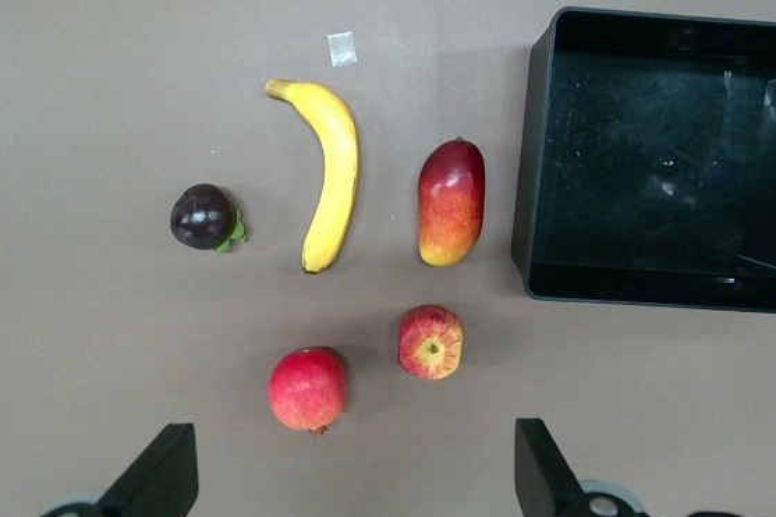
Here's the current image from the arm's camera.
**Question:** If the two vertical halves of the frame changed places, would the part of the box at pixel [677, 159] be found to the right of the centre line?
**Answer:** No.

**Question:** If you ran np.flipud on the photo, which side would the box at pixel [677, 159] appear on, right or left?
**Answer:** Right.

